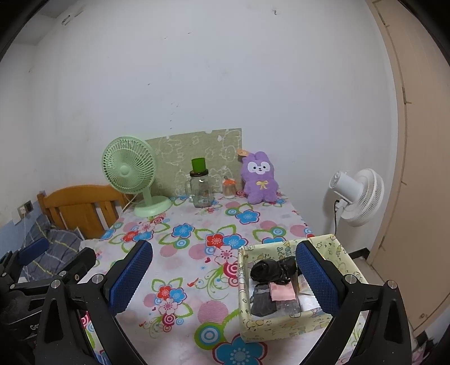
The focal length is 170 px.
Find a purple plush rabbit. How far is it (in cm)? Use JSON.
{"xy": [256, 173], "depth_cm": 66.3}
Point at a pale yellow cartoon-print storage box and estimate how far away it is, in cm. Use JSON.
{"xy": [288, 326], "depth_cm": 16.3}
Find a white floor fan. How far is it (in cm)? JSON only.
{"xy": [361, 193], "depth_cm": 59.5}
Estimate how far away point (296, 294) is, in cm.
22.8
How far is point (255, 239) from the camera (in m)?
0.465
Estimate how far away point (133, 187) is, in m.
0.566
